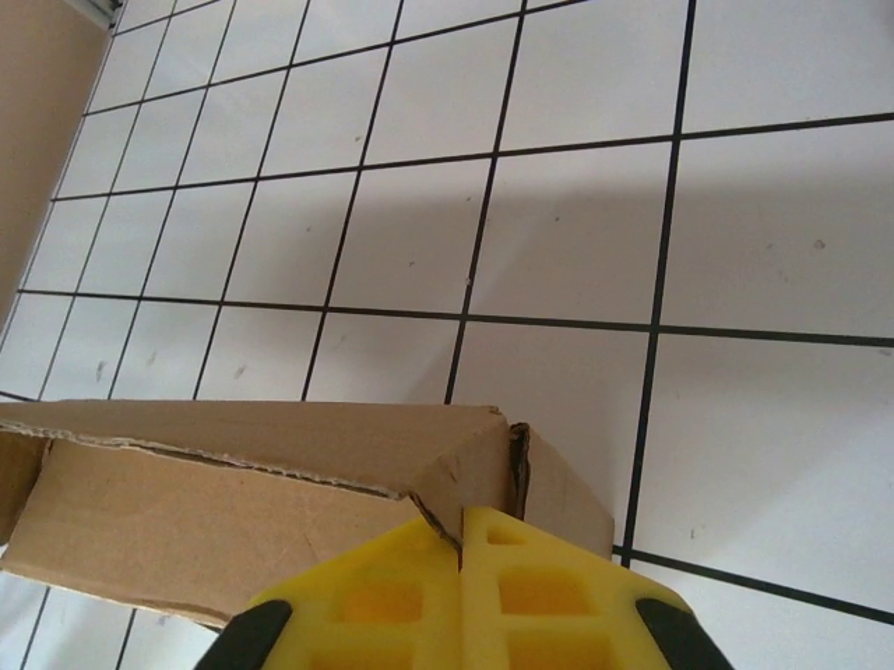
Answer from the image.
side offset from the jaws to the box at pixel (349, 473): left: 0.6 inches
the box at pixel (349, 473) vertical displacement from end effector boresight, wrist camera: up: 0.7 inches
